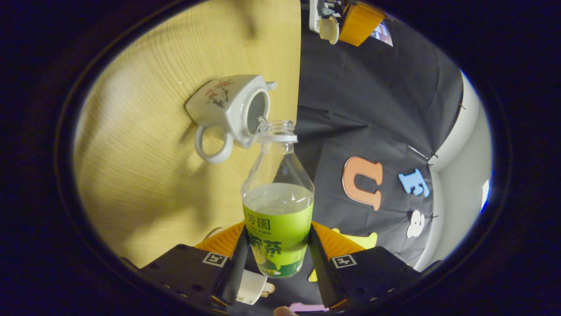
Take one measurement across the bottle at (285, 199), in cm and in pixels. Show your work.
Physical span ~ 5.6 cm
Edge pixels: (242, 199), (313, 199)
Apparent span = 313 - 242 = 71 px
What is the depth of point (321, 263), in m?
0.069
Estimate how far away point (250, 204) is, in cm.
9.9
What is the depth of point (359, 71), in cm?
59.1
